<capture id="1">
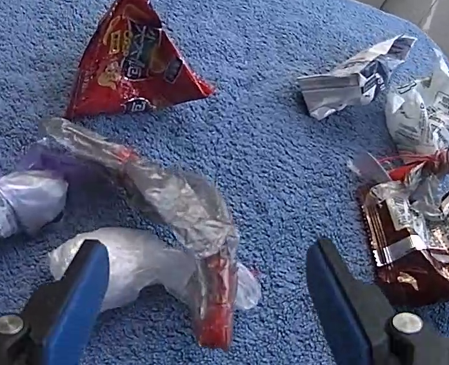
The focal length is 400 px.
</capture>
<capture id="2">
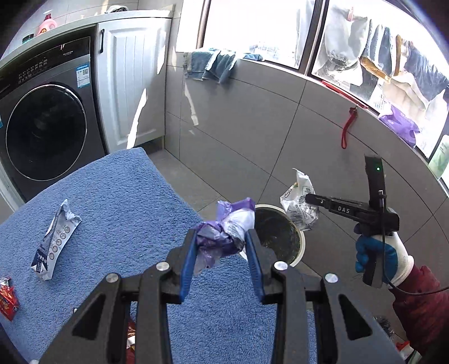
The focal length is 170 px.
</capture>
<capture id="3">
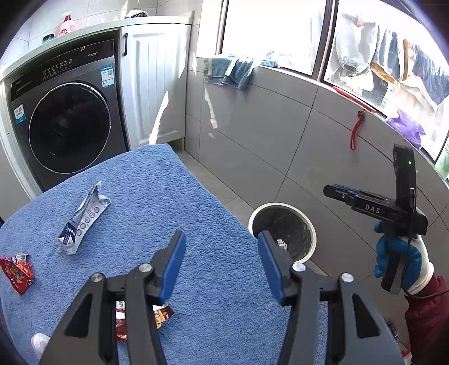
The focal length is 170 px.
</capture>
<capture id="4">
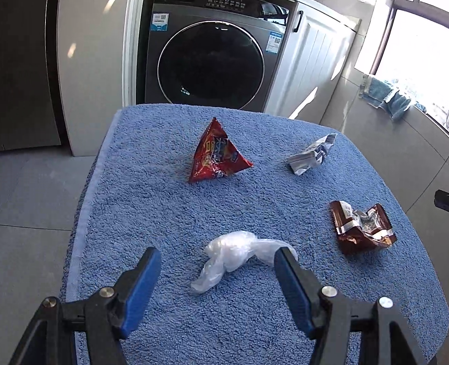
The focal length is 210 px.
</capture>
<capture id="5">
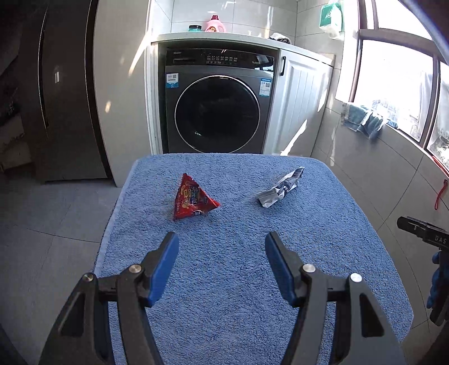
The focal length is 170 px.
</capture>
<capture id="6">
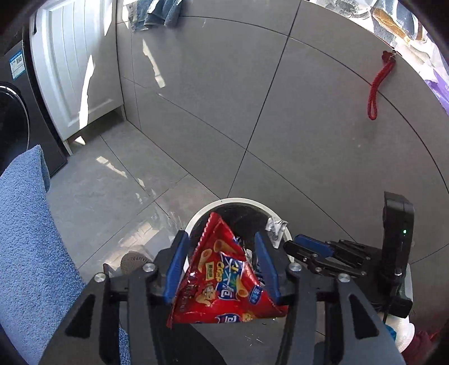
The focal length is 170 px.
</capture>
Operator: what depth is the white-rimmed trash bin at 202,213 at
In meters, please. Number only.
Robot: 0.368
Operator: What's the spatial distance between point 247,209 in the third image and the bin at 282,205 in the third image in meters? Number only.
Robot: 0.332
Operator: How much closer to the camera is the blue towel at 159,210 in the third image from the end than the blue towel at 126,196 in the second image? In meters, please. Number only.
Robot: 0.049
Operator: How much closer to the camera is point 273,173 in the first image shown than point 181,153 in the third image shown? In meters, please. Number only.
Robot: 0.987
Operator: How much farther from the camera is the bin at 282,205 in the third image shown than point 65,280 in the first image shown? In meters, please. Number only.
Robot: 0.521
